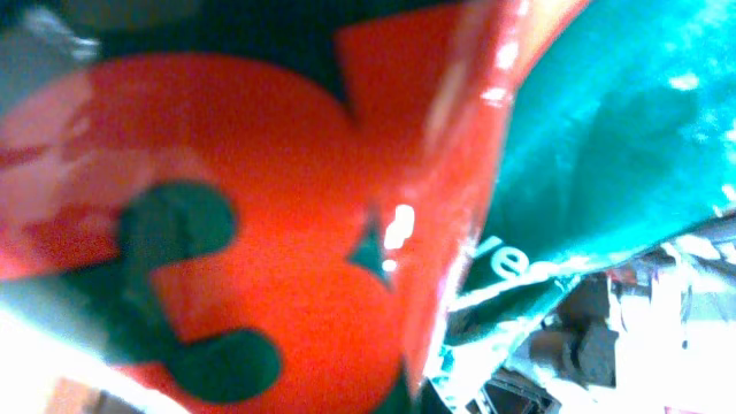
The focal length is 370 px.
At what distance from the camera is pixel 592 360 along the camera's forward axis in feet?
1.352

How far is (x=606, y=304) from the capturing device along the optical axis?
1.405 ft

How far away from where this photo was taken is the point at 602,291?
43.3 cm
